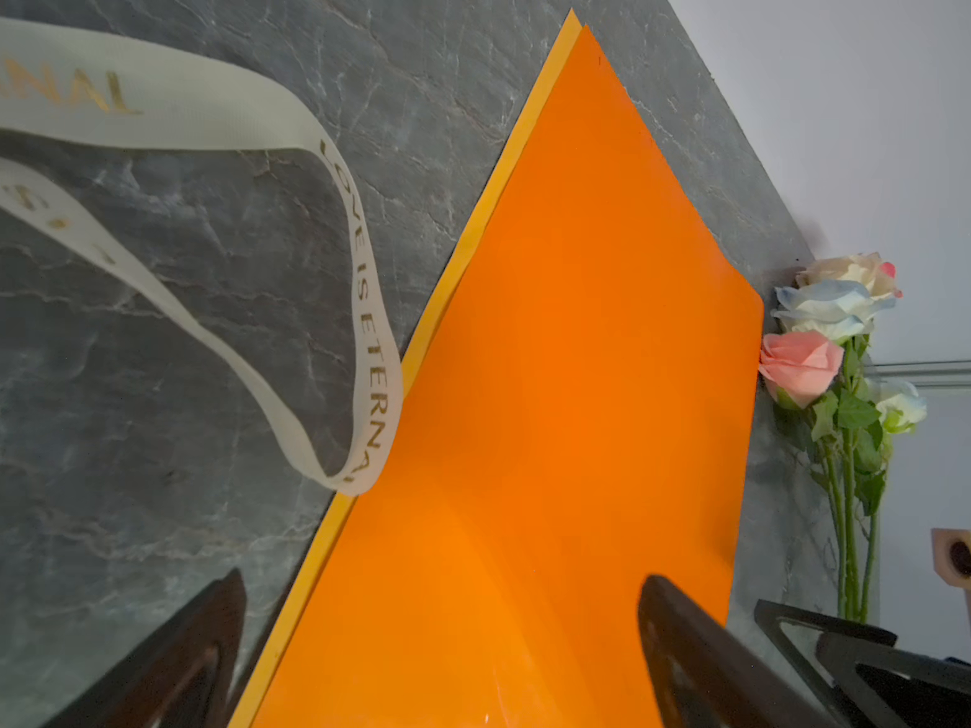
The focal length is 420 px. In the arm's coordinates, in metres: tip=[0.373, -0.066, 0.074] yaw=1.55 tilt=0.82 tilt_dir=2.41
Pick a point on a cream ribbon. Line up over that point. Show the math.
Cream ribbon: pixel (40, 97)
Going straight down, the gripper lands at: (323, 544)
Offset right in the image ~ -0.079 m
Offset up in the image ~ 0.114 m
Image right, in the arm's axes = (cos(yaw), sin(yaw)) = (cos(1.55), sin(1.55)) = (0.021, 1.000)
Image up, in the arm's axes = (-sin(yaw), cos(yaw)) = (-1.000, 0.021)
Move = offset right * image right + offset up * image up = -0.079 * (0.021, 1.000) + 0.114 * (-1.000, 0.021) = (-0.116, -0.077) m
New position = tip + move = (0.373, -0.066) + (-0.116, -0.077) = (0.257, -0.143) m
Length of the move = sqrt((-0.116)**2 + (-0.077)**2) = 0.139 m
Lined up already (within 0.02 m)? 0.139 >= 0.02, so no
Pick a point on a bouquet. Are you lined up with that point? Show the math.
Bouquet: pixel (813, 389)
Going straight down, the gripper lands at: (323, 544)
Offset right in the image ~ 0.376 m
Offset up in the image ~ 0.061 m
Image right, in the arm's axes = (cos(yaw), sin(yaw)) = (cos(1.55), sin(1.55)) = (0.021, 1.000)
Image up, in the arm's axes = (-sin(yaw), cos(yaw)) = (-1.000, 0.021)
Move = offset right * image right + offset up * image up = 0.376 * (0.021, 1.000) + 0.061 * (-1.000, 0.021) = (-0.053, 0.377) m
New position = tip + move = (0.373, -0.066) + (-0.053, 0.377) = (0.320, 0.311) m
Length of the move = sqrt((-0.053)**2 + 0.377**2) = 0.381 m
Lined up (within 0.02 m)? 0.381 >= 0.02, so no
